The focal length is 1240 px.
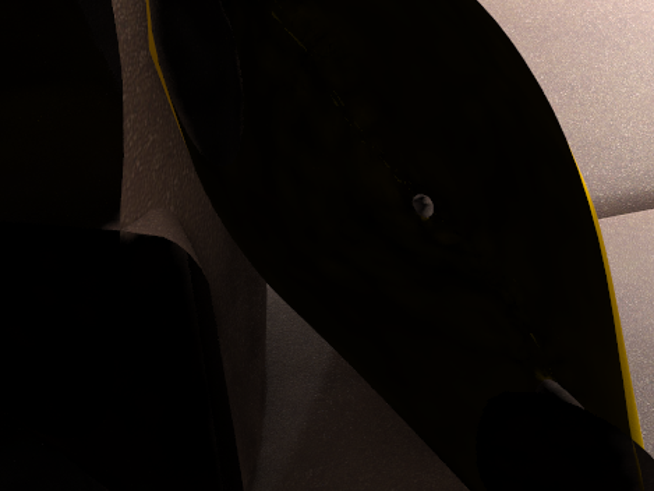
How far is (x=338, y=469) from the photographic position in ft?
3.20

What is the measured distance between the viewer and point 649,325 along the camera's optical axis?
3.64 ft

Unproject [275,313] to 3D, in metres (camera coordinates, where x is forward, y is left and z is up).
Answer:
(1.14, 0.05, -0.06)

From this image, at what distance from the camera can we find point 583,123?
1435 millimetres

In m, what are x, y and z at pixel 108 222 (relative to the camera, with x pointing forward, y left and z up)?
(0.87, 0.15, 0.02)

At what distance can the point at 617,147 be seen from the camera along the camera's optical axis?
4.60 feet

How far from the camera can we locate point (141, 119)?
88 centimetres

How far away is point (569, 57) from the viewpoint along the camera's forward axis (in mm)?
1548

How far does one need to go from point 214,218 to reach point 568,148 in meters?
0.28

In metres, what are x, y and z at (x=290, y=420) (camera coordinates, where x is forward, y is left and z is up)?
(1.02, 0.03, -0.14)

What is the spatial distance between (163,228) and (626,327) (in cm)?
46

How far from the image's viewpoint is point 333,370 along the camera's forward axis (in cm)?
107

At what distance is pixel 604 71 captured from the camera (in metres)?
1.53

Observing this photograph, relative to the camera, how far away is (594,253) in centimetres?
96
